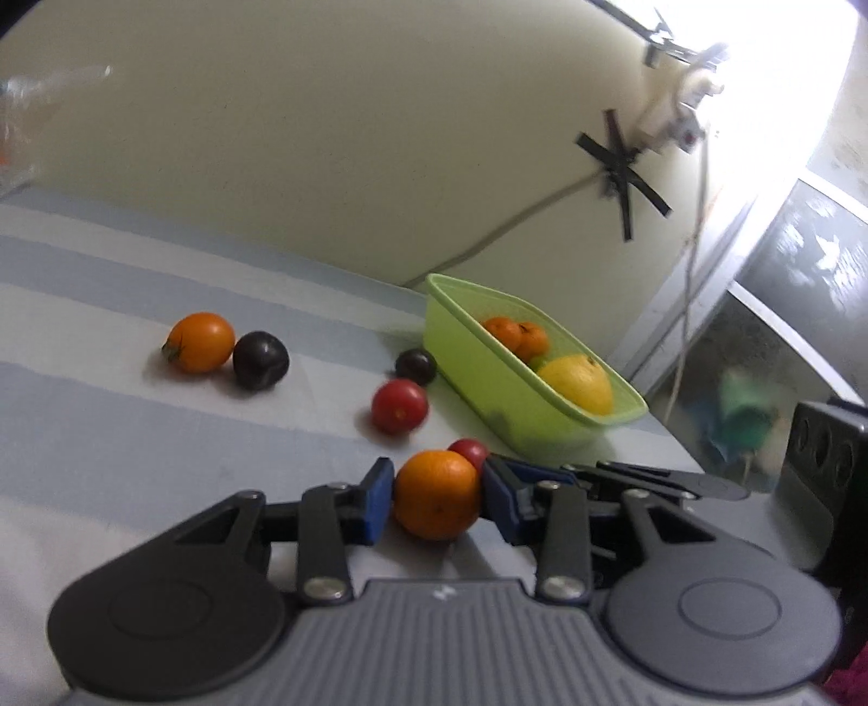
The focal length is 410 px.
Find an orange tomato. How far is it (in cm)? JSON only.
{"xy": [200, 341], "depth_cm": 15.6}
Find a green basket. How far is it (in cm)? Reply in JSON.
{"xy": [522, 410], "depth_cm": 23.9}
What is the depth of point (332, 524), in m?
0.081
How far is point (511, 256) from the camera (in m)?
0.473
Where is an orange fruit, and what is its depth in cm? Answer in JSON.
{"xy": [438, 486], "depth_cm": 13.4}
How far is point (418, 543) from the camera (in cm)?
15.6
